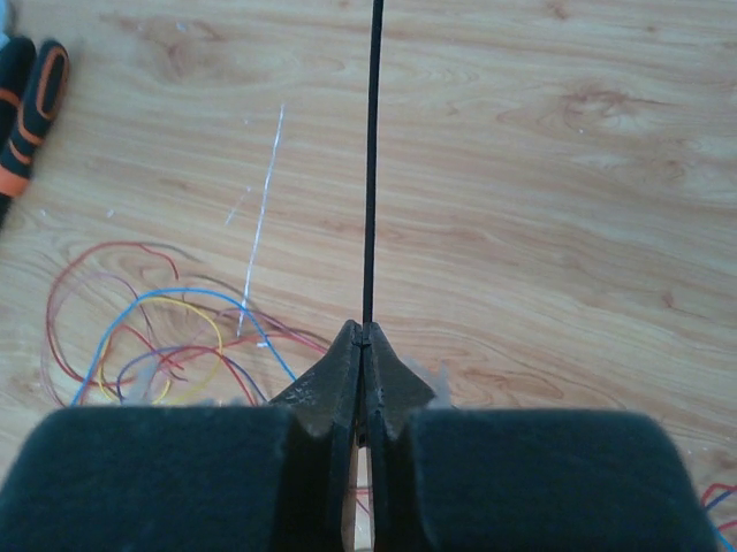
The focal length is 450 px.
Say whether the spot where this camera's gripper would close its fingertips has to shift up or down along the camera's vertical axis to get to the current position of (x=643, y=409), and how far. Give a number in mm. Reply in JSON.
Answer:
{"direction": "down", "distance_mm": 53}

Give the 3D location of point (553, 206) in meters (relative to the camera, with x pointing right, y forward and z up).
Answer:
(0.112, 0.266, 0.040)

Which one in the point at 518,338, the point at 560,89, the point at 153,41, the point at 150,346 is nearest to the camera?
the point at 518,338

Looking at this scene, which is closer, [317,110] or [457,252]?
[457,252]

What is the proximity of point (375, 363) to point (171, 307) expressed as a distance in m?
0.248

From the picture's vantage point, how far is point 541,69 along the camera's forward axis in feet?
0.934

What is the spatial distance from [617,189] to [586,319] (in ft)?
0.260

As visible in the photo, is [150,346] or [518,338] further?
[150,346]

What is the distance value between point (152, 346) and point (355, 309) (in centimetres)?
14.6

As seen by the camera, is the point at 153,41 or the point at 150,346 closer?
the point at 150,346

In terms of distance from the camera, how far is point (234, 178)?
320 mm

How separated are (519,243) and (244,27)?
0.267 metres

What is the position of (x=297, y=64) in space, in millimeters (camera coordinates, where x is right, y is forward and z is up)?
(-50, 327, 153)

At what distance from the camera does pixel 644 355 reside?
239mm

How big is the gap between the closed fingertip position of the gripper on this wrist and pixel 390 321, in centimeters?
12.7

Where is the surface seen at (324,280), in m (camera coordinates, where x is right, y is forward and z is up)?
(-0.026, 0.289, -0.004)

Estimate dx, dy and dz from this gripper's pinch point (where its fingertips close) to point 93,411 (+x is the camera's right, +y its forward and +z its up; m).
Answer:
(-0.015, -0.115, 0.009)

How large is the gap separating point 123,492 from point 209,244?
30.0cm

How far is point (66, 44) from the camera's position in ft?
1.266

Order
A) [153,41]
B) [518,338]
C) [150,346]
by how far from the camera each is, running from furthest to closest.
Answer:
[153,41] → [150,346] → [518,338]

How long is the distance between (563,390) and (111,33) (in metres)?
0.441

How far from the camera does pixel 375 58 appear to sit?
309mm

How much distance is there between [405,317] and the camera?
0.272 meters

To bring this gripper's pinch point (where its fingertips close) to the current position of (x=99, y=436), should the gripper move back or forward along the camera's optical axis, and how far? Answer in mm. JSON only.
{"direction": "back", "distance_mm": 116}

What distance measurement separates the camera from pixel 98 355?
12.38 inches

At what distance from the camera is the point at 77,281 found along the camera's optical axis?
0.333 metres

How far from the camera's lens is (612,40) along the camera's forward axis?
0.278m
